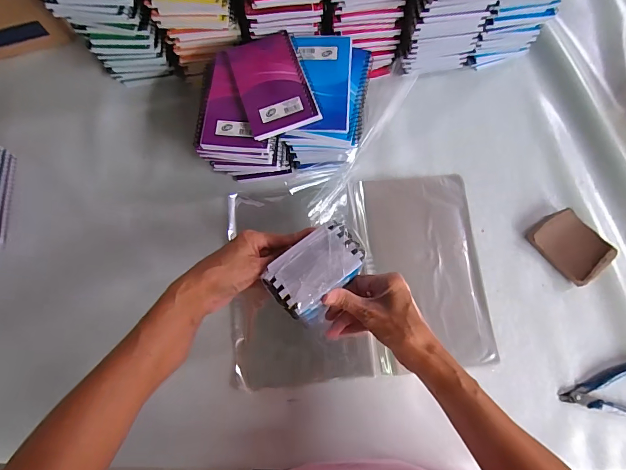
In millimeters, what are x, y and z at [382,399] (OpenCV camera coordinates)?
(84, 200, 451)

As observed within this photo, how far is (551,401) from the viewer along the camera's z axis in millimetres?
451

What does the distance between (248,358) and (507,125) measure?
19.79 inches

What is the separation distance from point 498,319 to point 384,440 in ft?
0.679

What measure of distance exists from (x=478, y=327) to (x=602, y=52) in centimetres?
48.9

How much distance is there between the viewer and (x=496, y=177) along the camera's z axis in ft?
1.770

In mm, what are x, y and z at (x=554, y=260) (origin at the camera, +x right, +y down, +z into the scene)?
(314, 34, 483)

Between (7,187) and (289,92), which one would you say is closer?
(289,92)

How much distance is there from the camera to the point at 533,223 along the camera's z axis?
50.5 cm

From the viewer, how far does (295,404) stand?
46.0 cm

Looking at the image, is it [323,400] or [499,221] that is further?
[499,221]

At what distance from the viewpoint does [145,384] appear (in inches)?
11.84

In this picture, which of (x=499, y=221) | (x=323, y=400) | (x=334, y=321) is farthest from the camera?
(x=499, y=221)

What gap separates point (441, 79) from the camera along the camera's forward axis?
1.861 feet

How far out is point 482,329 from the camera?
18.70 inches

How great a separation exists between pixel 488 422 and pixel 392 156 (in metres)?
0.351

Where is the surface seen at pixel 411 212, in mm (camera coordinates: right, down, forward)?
(136, -31, 514)

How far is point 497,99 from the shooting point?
57.0 cm

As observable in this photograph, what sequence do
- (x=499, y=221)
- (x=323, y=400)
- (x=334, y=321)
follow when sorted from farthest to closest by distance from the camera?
(x=499, y=221) > (x=323, y=400) > (x=334, y=321)

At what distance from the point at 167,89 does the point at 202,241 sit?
0.253 metres

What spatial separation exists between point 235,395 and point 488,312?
33.9 cm

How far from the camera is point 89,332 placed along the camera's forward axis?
506mm

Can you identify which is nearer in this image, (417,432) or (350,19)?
(417,432)
